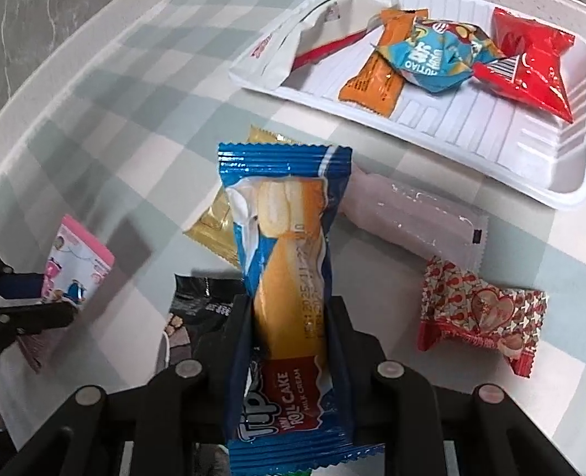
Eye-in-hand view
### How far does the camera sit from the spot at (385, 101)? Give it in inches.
8.5 inches, roughly.

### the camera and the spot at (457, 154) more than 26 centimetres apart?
no

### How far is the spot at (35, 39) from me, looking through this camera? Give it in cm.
It's 35.0 centimetres away.

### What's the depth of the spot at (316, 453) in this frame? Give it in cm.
The camera is 10.2 centimetres from the spot at (316, 453).

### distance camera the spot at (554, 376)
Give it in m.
Estimated at 0.126 metres.

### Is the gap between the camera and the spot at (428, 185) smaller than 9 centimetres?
no

